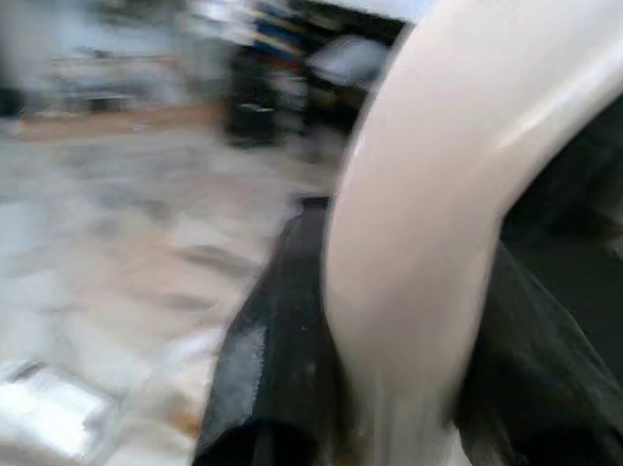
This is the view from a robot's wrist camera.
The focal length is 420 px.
Which is more close to camera, point (478,177) or point (9,409)? Reply in plain English.
It's point (478,177).

what depth is point (431,179) at
A rough figure will do. Reply in plain English.
Estimated at 0.07 m.

Which of the two, point (40,409) or the dustpan handle @ (444,186), is further from the camera? Reply in plain English.
It's point (40,409).

Give me the range from the camera to point (509,67). A rough figure will do. Reply in plain English.
Looks like 0.07 m.

